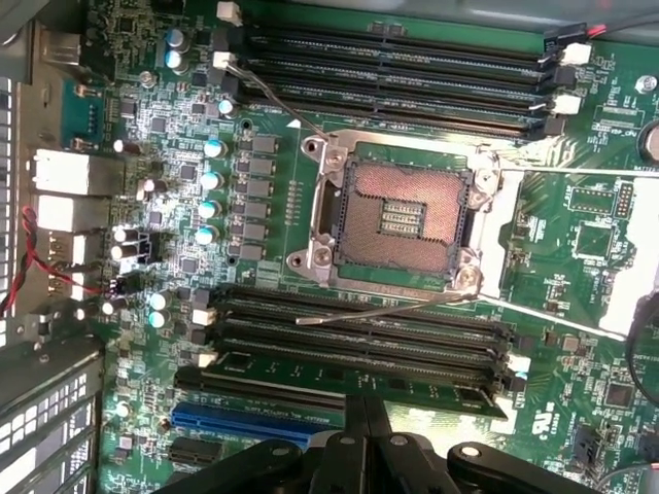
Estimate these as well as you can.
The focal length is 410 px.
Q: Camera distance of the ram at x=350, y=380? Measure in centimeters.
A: about 19.2 cm
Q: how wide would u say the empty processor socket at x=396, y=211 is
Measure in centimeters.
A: about 5.7 cm
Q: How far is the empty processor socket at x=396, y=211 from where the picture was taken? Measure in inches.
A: about 7.7 in
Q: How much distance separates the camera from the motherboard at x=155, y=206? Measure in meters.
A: about 0.202 m
